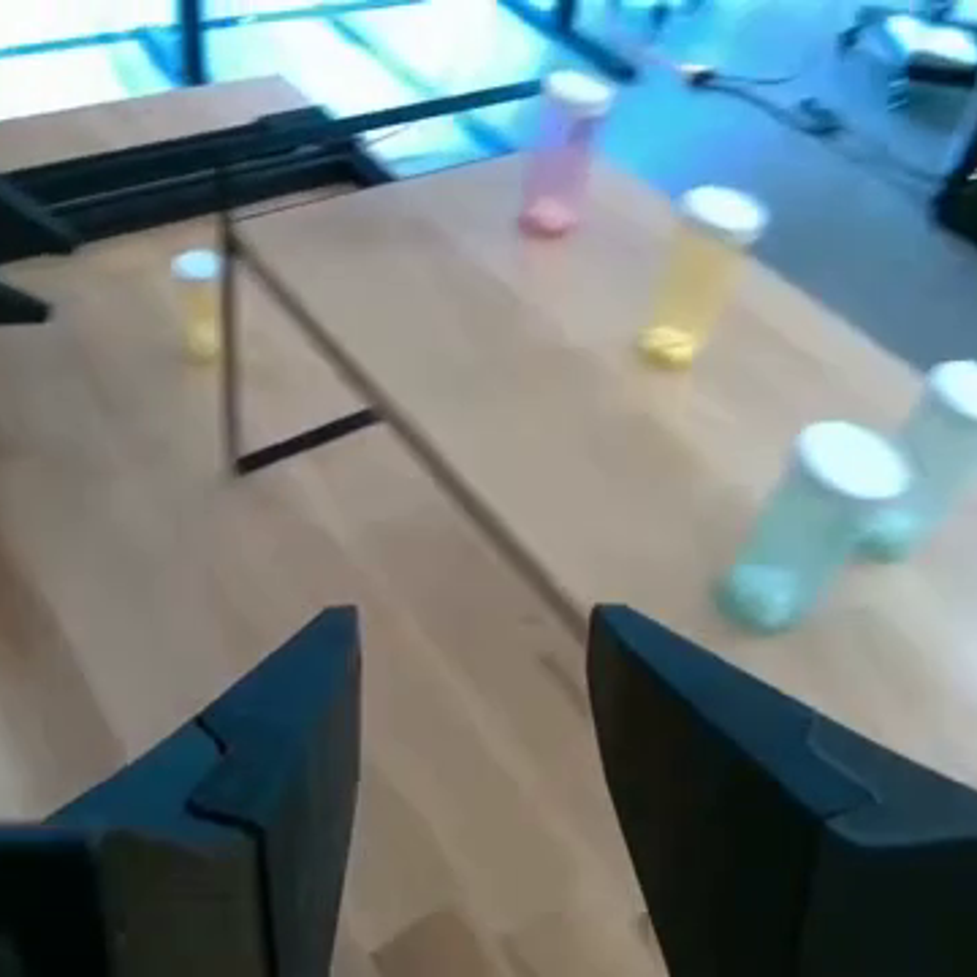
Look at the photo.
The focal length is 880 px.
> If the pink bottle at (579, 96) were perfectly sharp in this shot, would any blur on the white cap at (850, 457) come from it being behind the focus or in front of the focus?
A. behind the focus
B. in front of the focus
B
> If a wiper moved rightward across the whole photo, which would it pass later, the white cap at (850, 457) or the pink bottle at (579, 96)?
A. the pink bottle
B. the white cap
B
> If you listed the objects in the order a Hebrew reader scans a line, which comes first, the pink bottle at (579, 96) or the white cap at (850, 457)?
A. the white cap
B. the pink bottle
A
